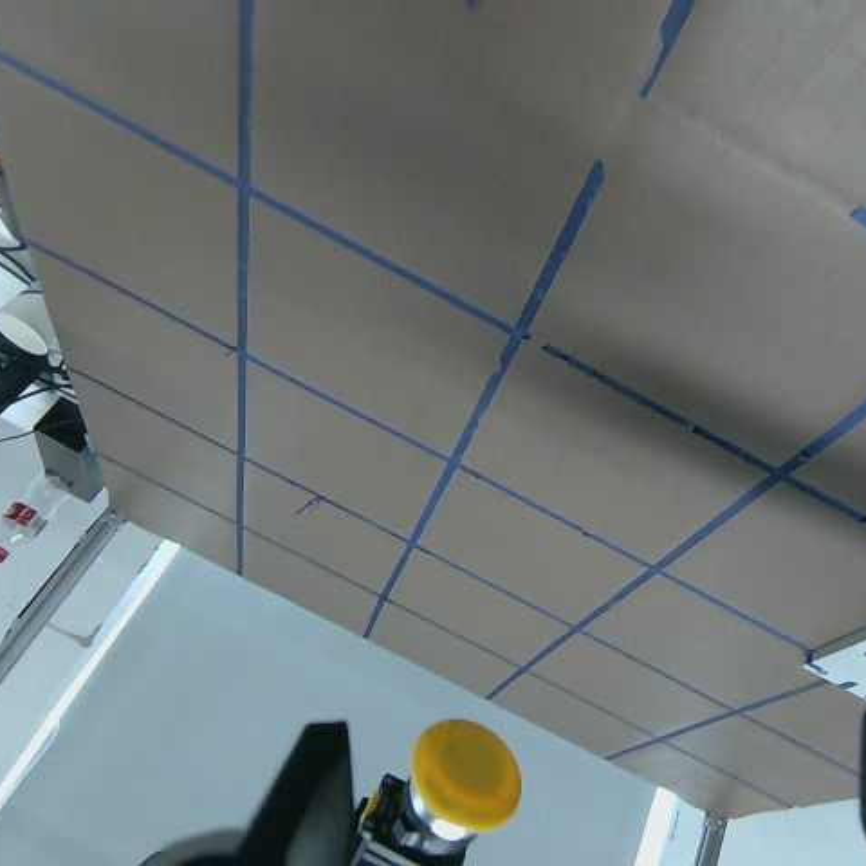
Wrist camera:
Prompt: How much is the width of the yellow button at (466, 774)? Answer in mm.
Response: 48 millimeters

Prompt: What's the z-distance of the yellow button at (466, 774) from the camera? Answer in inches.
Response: 13.8 inches

